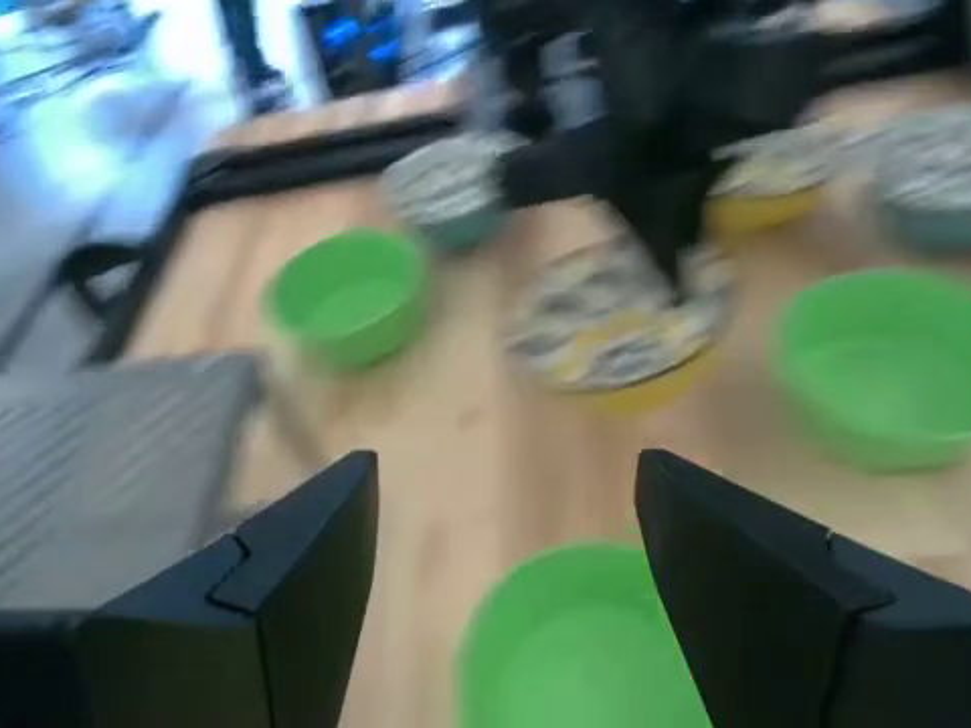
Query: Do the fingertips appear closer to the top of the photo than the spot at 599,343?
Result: no
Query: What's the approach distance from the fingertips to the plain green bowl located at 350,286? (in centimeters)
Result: 42.9 centimeters
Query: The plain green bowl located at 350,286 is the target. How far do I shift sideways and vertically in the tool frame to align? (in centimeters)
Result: left 9.4 centimeters, down 6.2 centimeters
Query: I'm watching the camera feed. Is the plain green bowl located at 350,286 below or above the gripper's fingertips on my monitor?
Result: above
